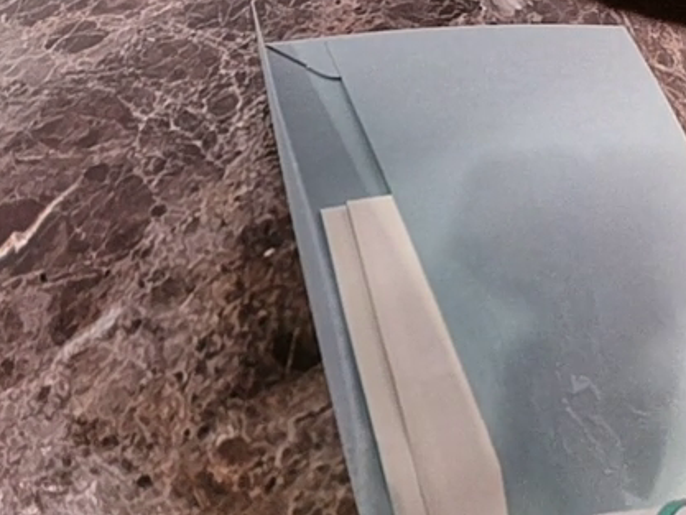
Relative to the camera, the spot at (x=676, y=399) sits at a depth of 11.1 centimeters.
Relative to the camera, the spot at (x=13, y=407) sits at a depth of 10.3 centimeters.
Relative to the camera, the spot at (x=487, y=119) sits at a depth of 14.1 centimeters.
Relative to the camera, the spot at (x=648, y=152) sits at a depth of 14.1 centimeters.
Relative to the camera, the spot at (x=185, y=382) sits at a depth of 10.8 centimeters.
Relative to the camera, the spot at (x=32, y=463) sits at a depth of 9.9 centimeters.
